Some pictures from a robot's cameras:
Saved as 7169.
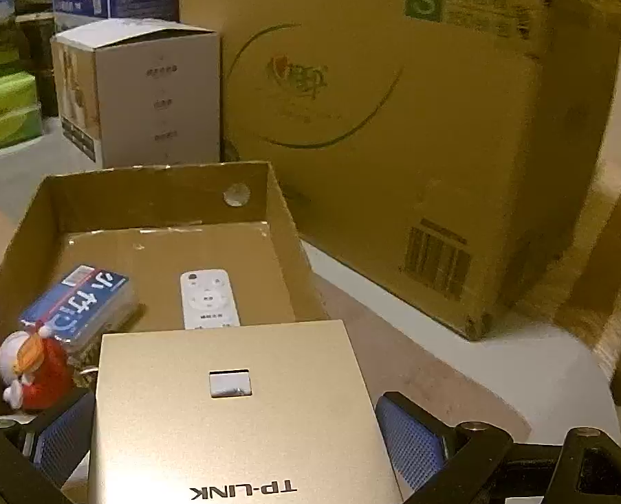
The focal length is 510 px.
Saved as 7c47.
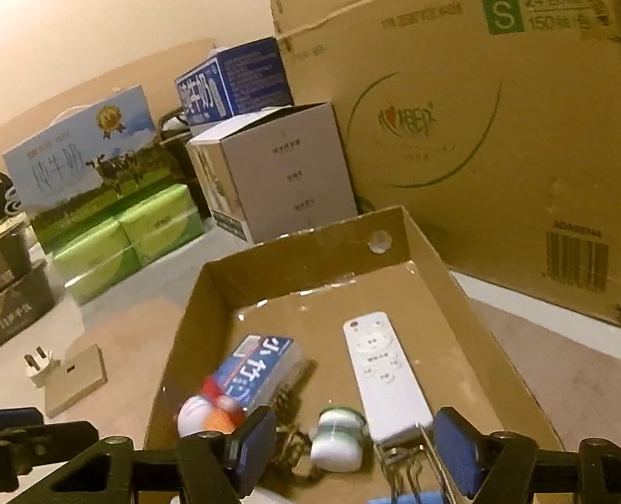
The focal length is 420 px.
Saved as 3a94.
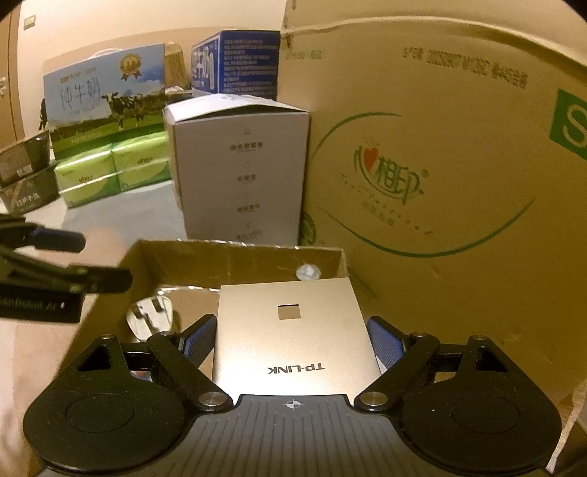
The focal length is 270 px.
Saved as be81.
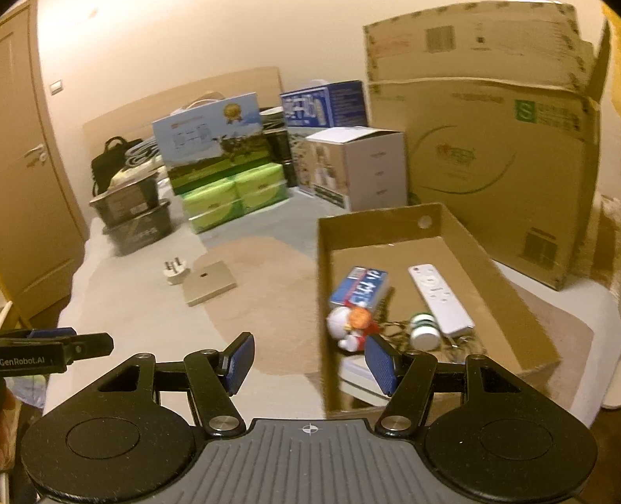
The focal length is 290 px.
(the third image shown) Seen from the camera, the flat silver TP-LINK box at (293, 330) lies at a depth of 13 cm.
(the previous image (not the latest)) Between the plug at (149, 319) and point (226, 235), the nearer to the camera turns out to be the plug at (149, 319).
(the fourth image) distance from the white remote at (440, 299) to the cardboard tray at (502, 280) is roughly 8 cm
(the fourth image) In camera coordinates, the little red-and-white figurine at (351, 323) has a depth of 27 cm.
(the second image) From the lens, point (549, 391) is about 24 cm away.
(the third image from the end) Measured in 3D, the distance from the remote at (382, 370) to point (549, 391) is 12 cm.
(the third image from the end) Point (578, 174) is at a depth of 25 cm.
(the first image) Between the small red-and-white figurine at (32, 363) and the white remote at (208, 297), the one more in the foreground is the small red-and-white figurine.
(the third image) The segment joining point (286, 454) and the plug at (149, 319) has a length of 23 cm.
